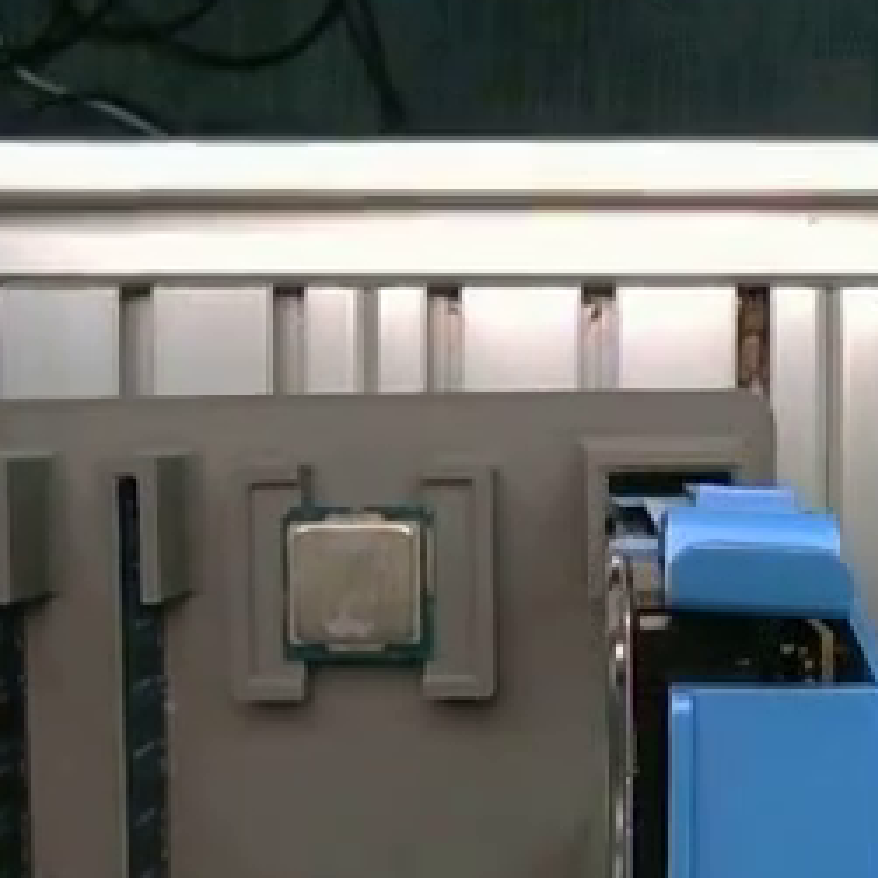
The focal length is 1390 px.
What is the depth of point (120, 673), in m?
0.324
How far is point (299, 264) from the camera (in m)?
0.357
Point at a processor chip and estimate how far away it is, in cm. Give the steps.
Location: (351, 557)
Endpoints: (356, 512), (356, 659)
Size in pixels = 659 − 512 = 147 px
Physical size ≈ 3.6 cm
Depth = focal length × physical size / size in pixels = 1390 × 3.6 / 147 = 34.0 cm
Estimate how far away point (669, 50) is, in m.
1.192
